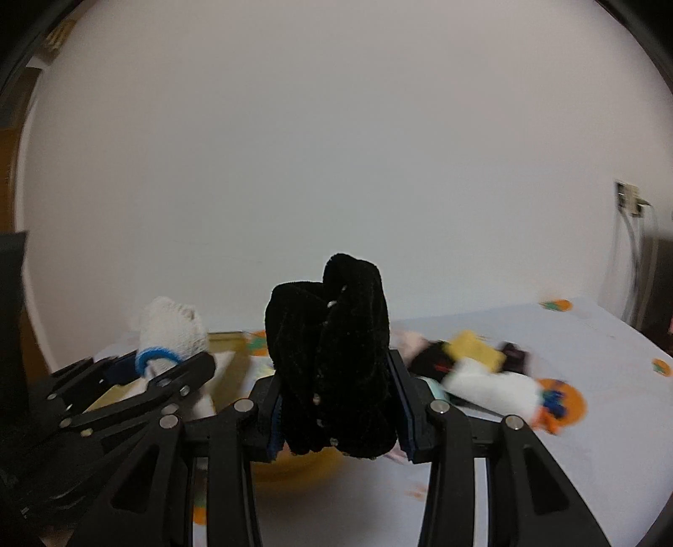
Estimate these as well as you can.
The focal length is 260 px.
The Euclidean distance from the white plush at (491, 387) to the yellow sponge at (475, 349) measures 68 millimetres.
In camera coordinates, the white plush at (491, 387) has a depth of 230 millimetres.
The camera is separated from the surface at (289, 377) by 82 millimetres.
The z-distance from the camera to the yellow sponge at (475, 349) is 290 millimetres.
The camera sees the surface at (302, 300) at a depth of 92 millimetres.
